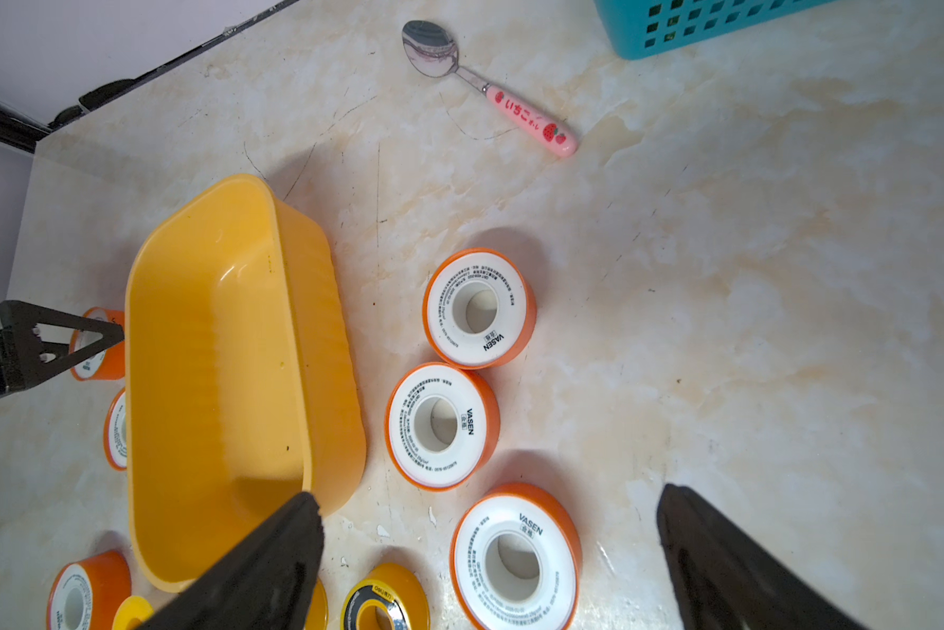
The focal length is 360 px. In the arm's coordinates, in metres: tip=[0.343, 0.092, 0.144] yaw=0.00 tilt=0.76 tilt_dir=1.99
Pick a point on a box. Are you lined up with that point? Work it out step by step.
Box: pixel (215, 358)
Where the gripper would land if lowered straight down: (571, 445)
Gap right in the image ≈ -0.320 m
Gap up in the image ≈ 0.053 m
Image right, in the arm's axes = (cos(yaw), sin(yaw)) = (cos(0.00), sin(0.00)) = (1.000, 0.000)
Image up, in the arm's axes = (-sin(yaw), cos(yaw)) = (0.000, 1.000)
Move = gap right × image right + gap up × image up = -0.320 × (1.000, 0.000) + 0.053 × (0.000, 1.000) = (-0.320, 0.053) m
Target = tip + move = (0.343, 0.092) + (-0.320, 0.053) = (0.023, 0.145) m
Length of the move = √((-0.320)² + 0.053²) = 0.324 m
Lined up (within 0.02 m)? 0.324 ≥ 0.02, so no
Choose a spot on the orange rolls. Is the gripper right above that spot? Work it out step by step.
Orange rolls: pixel (514, 562)
Where the gripper would land if lowered straight down: (571, 445)
Gap right in the image ≈ -0.035 m
Gap up in the image ≈ -0.063 m
Image right, in the arm's axes = (cos(yaw), sin(yaw)) = (cos(0.00), sin(0.00)) = (1.000, 0.000)
Image up, in the arm's axes = (-sin(yaw), cos(yaw)) = (0.000, 1.000)
Move = gap right × image right + gap up × image up = -0.035 × (1.000, 0.000) + (-0.063) × (0.000, 1.000) = (-0.035, -0.063) m
Target = tip + move = (0.343, 0.092) + (-0.035, -0.063) = (0.308, 0.029) m
Length of the move = √((-0.035)² + (-0.063)²) = 0.072 m
Lined up (within 0.02 m)? 0.072 ≥ 0.02, so no
